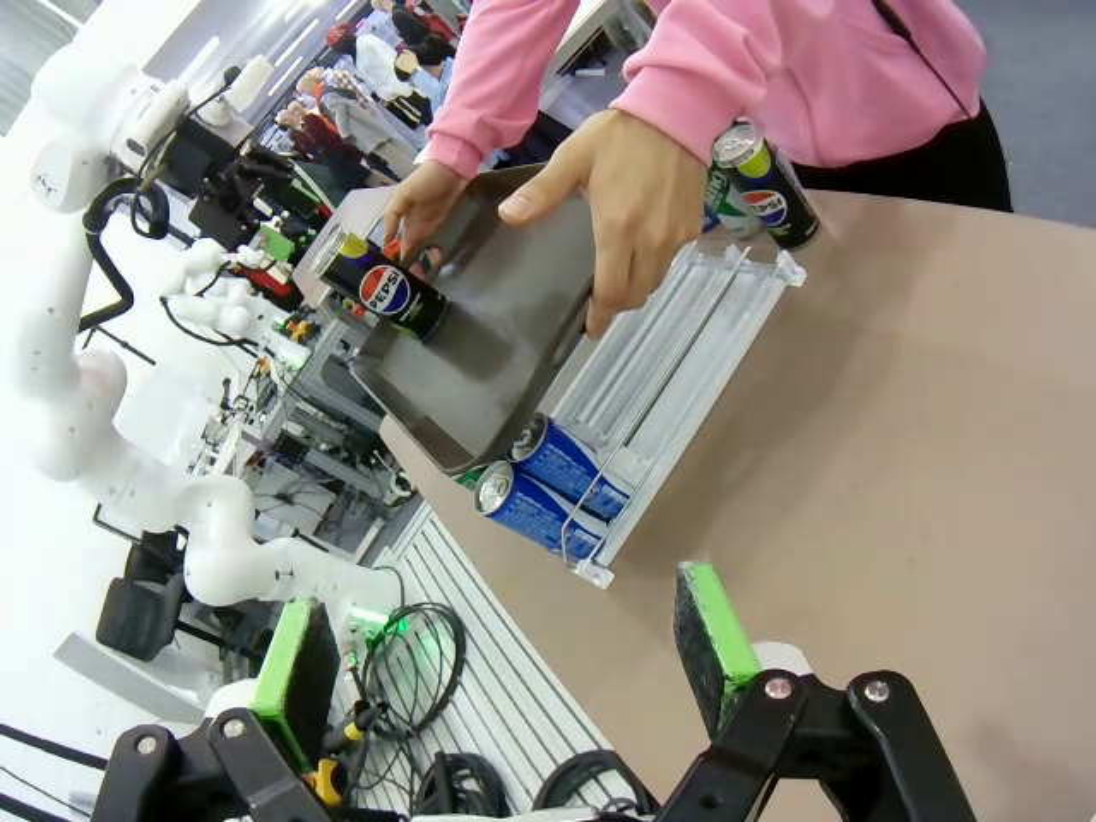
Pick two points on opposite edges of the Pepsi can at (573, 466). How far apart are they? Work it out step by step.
Actual size ≈ 4.8 cm
Edges: (556, 490), (588, 448)
Size in the image = √((588 − 556)² + (490 − 448)²) = 53 px
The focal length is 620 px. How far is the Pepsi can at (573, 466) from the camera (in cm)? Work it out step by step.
Distance = focal length × actual size / size in the image = 620 × 4.8 / 53 = 56.2 cm
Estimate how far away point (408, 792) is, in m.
0.81
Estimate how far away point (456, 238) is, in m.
0.73
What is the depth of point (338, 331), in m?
2.43
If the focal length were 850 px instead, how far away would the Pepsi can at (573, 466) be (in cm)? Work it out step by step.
Distance = focal length × actual size / size in the image = 850 × 4.8 / 53 = 77.0 cm
